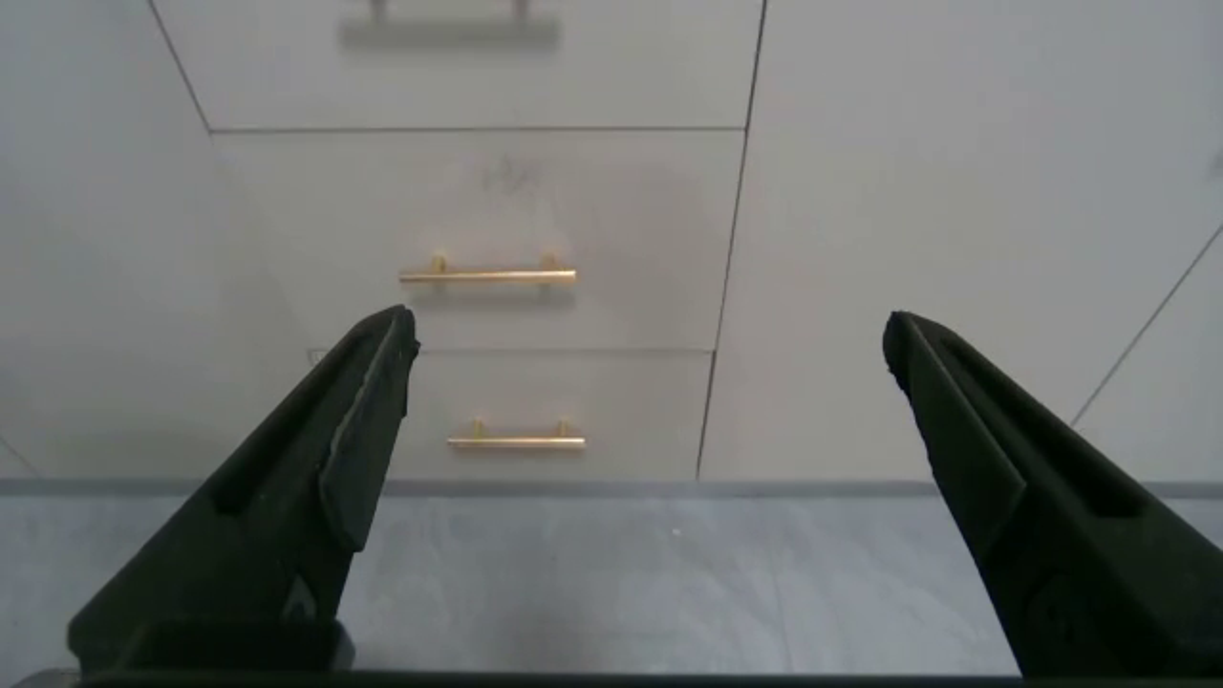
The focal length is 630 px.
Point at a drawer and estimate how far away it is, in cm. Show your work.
Pixel: (295, 64)
Edges: (184, 64), (751, 64)
Size in the image = 751 - 184 = 567 px
Physical size ~ 39.9 cm
Distance from the camera = focal length * physical size / size in the image = 630 * 39.9 / 567 = 44.3 cm
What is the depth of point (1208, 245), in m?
0.54
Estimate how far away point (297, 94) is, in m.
0.45
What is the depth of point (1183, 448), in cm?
76.8
